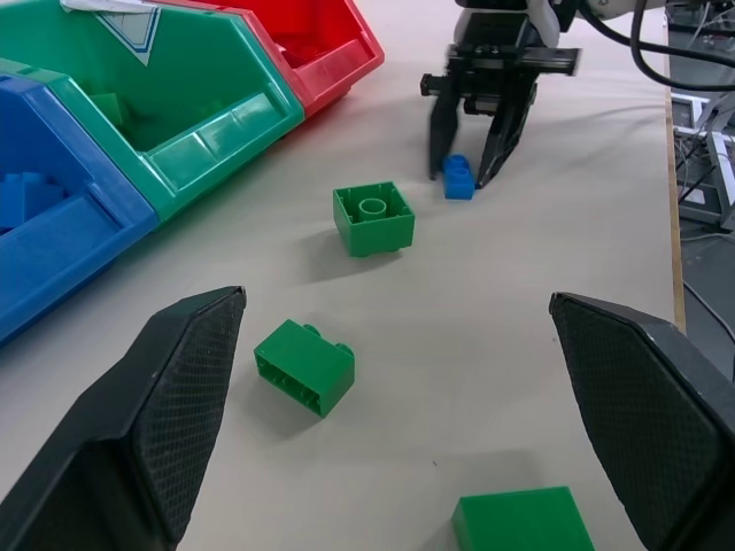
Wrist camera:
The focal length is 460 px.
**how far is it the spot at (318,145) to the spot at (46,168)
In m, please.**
0.159 m.

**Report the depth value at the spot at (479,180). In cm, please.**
26.3 cm.

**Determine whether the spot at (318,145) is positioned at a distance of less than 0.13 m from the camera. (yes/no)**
No.

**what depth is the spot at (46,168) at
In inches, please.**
7.5 in.

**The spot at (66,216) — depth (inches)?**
6.8 in.

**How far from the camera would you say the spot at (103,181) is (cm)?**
18.5 cm.

